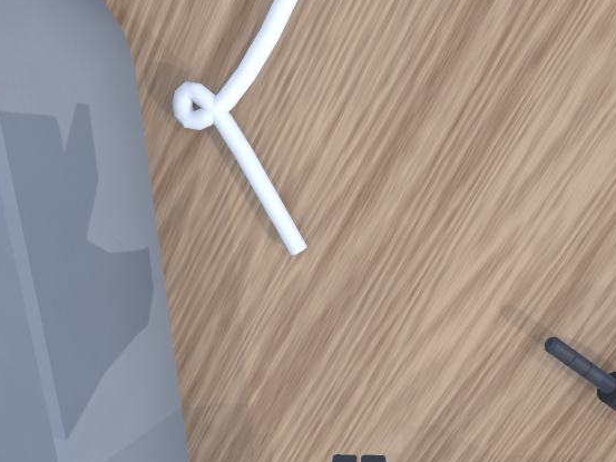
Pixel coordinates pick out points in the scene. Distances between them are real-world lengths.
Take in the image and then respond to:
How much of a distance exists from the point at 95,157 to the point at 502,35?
13.0 cm

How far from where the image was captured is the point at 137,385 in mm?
166

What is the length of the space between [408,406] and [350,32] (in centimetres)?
13.8

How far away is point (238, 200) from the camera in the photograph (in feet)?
0.590

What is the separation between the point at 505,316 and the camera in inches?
7.00

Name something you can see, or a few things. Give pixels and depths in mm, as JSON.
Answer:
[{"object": "plug", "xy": [614, 389], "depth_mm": 169}]

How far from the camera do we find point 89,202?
0.143 m

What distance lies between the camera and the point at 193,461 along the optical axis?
207mm

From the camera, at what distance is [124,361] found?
15.8 centimetres

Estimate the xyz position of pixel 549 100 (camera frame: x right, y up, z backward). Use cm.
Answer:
(8.0, 4.3, -16.0)

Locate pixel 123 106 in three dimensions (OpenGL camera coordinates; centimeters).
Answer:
(-5.8, 3.9, -16.4)

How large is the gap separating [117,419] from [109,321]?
0.030 meters

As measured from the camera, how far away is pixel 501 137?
16.4cm

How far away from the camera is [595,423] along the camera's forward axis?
0.183 m
